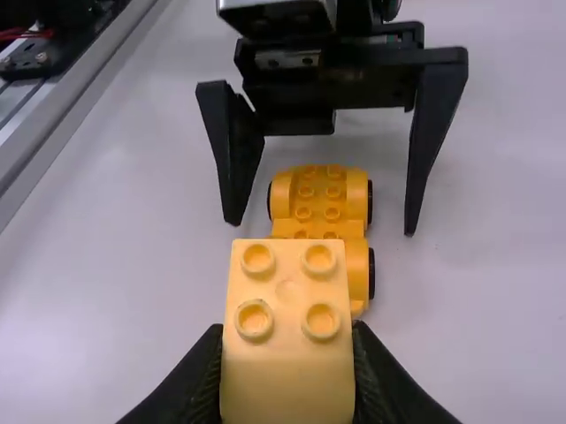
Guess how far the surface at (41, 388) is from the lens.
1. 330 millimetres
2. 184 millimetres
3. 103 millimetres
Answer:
2. 184 millimetres
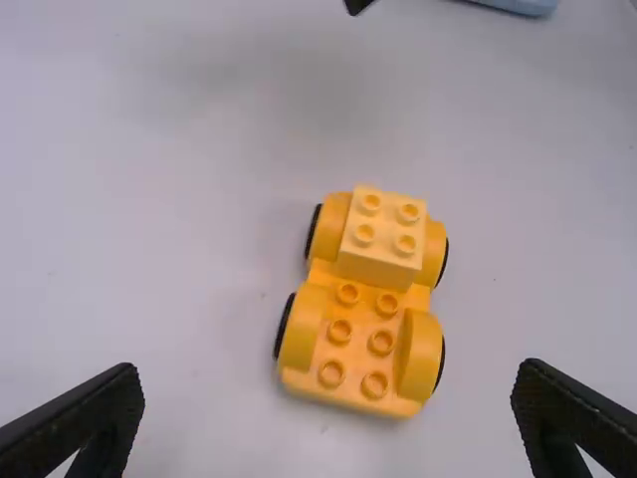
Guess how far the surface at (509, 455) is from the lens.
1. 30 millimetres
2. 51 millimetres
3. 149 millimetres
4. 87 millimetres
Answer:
3. 149 millimetres
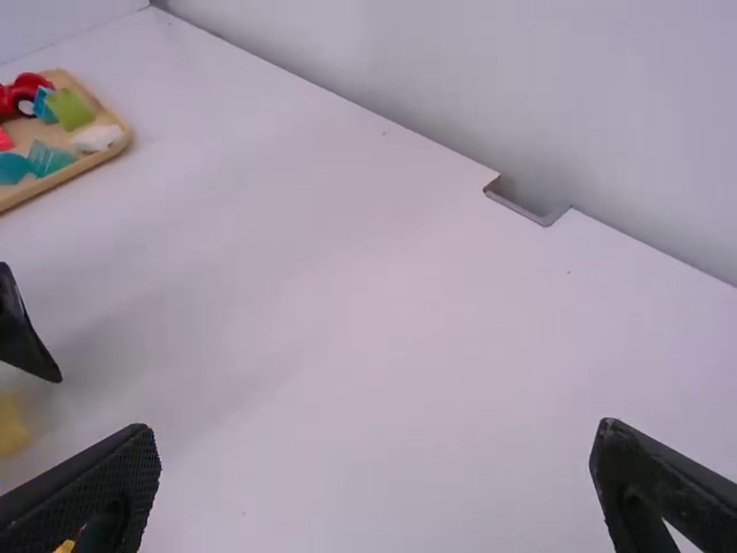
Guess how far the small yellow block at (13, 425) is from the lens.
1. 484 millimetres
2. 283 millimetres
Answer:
2. 283 millimetres
